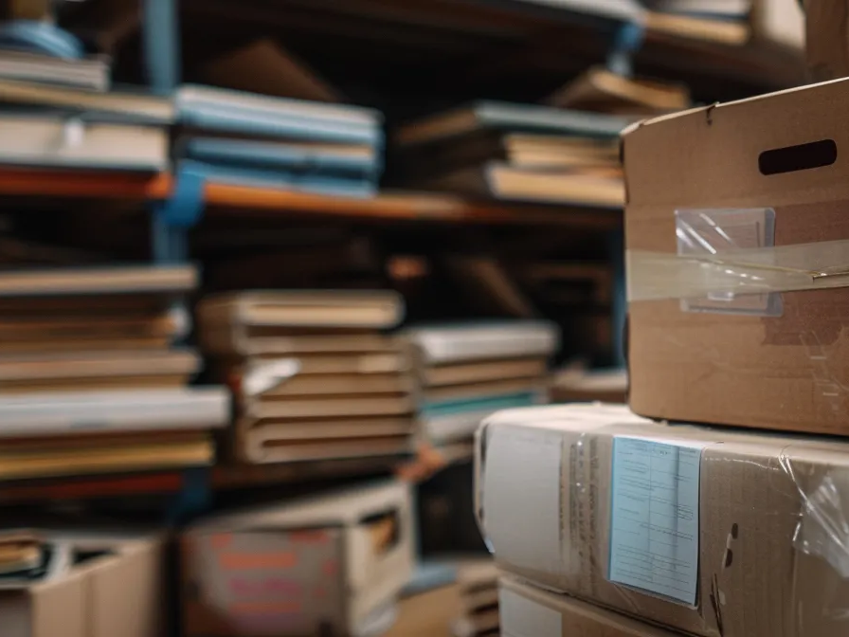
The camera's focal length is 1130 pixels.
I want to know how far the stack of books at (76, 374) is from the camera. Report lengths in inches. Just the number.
52.0
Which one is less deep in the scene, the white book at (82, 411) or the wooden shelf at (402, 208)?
white book
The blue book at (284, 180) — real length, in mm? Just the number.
257
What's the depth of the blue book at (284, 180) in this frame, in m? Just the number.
1.473
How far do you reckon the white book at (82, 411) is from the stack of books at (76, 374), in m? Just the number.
0.047
